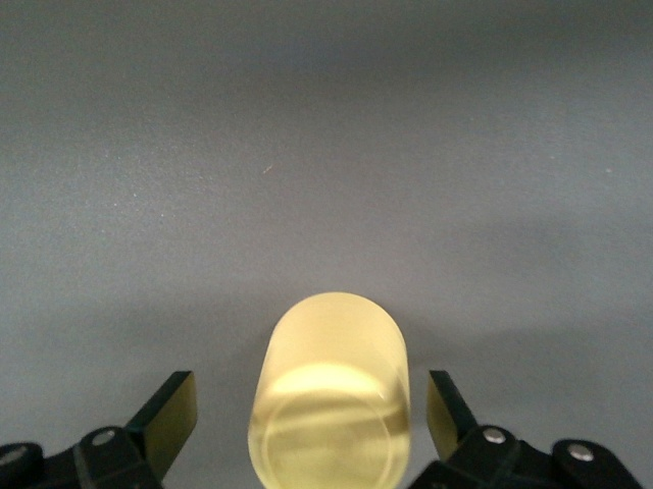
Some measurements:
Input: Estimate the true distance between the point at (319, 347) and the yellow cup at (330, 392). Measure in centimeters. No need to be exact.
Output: 2 cm
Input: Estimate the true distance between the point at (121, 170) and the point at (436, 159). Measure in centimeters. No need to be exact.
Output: 17 cm
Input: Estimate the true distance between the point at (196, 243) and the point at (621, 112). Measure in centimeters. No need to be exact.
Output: 24 cm
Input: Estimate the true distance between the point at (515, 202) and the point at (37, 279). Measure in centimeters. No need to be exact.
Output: 27 cm
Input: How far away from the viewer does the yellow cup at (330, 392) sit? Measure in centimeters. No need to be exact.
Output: 13 cm
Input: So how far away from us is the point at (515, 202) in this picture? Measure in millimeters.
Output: 209 mm
